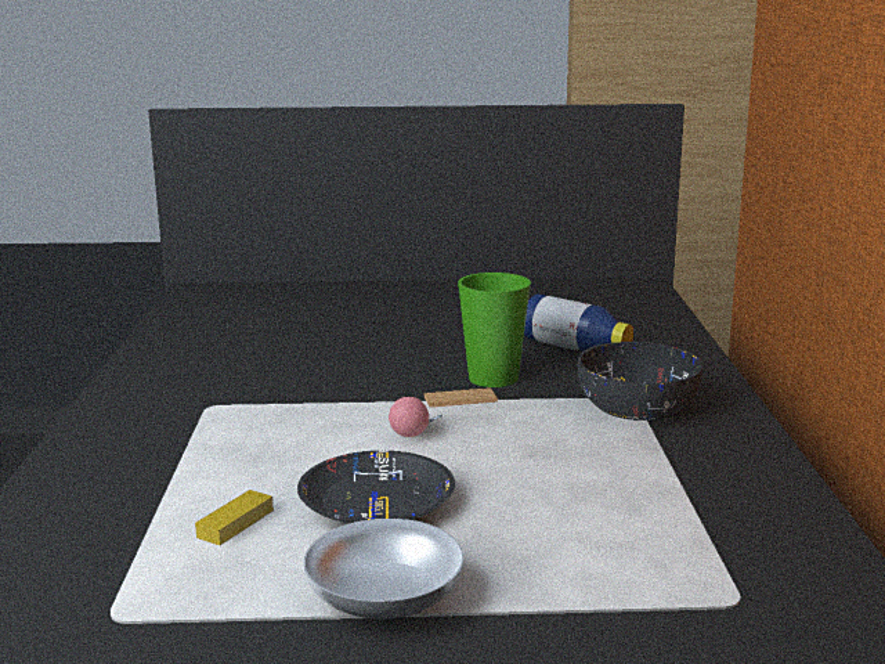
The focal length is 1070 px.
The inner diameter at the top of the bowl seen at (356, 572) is 11.4 centimetres.
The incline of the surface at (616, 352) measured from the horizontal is 85 deg.
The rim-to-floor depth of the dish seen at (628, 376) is 4.3 centimetres.
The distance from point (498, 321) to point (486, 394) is 8.0 centimetres.
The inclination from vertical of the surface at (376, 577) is 90 deg.
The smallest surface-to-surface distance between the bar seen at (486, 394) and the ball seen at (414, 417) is 5.6 centimetres.
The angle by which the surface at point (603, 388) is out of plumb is 6 deg.
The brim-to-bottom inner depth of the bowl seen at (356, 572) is 2.6 centimetres.
